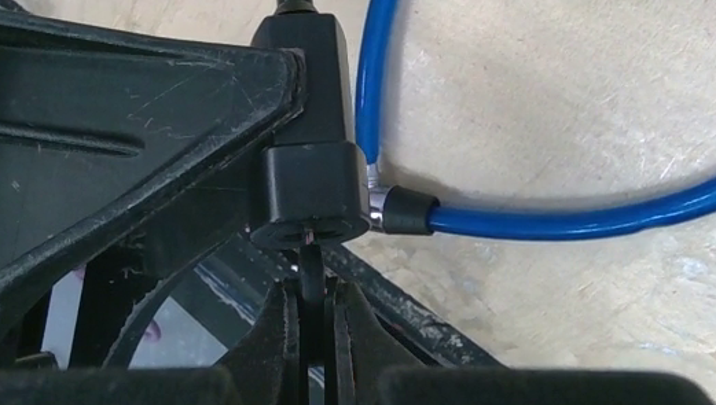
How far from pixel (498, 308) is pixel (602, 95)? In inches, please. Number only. 4.8
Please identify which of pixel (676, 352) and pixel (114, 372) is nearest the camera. pixel (114, 372)
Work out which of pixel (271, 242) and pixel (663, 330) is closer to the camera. pixel (271, 242)
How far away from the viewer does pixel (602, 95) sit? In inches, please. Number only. 9.4
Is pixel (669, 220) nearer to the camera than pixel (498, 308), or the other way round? pixel (669, 220)
